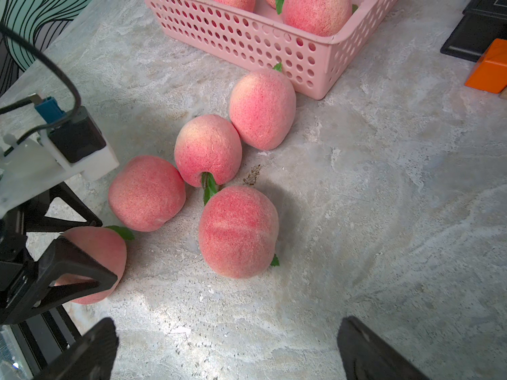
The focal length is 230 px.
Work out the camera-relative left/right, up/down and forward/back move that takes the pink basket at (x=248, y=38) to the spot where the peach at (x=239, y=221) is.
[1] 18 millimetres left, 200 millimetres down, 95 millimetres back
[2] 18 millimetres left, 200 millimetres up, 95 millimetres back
[1]
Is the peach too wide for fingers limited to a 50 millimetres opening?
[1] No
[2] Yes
[2]
